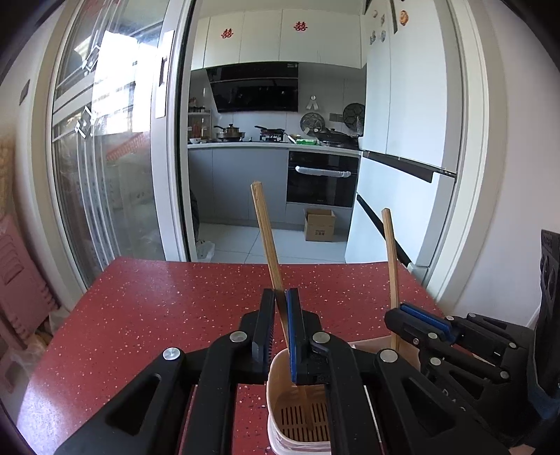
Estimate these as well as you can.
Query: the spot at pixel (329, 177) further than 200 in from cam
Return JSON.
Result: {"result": false}
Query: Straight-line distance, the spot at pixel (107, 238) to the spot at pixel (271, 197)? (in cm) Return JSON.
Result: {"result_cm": 148.4}
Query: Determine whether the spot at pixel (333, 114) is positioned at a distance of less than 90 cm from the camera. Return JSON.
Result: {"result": false}
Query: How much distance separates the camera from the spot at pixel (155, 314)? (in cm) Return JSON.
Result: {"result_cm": 31.5}
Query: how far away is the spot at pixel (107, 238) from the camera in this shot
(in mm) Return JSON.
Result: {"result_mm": 532}
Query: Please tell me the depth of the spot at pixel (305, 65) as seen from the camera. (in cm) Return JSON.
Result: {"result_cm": 150.3}
